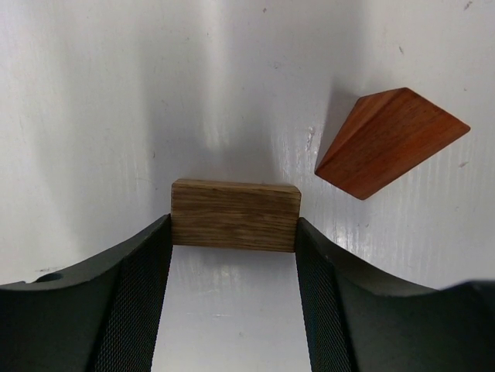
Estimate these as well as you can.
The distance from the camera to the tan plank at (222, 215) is 13.9 centimetres.
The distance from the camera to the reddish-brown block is 11.4 centimetres.
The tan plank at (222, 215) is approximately 3.0 centimetres in width.
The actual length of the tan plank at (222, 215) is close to 5.8 centimetres.
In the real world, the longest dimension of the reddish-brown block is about 5.7 centimetres.
